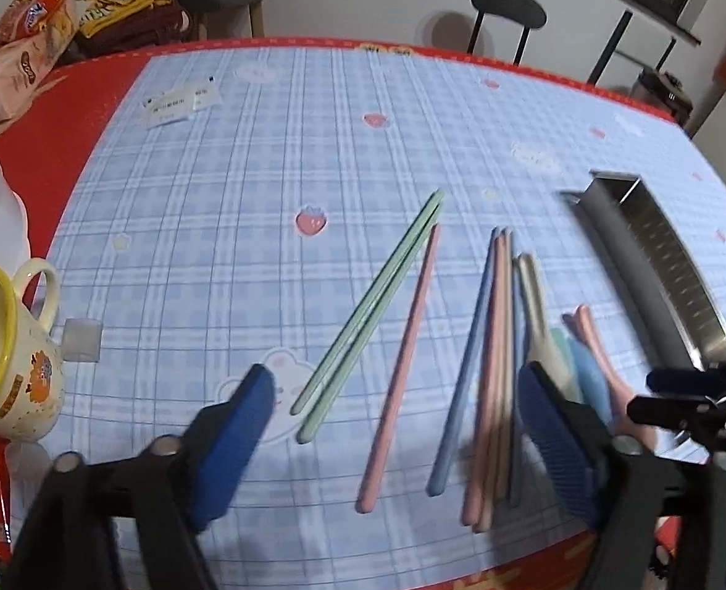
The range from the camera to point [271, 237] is 0.284 metres.
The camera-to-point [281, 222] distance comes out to 0.293 metres.
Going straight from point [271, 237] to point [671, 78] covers 1.645 metres.
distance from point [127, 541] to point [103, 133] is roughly 0.388 metres
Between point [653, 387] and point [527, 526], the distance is 0.122 metres.
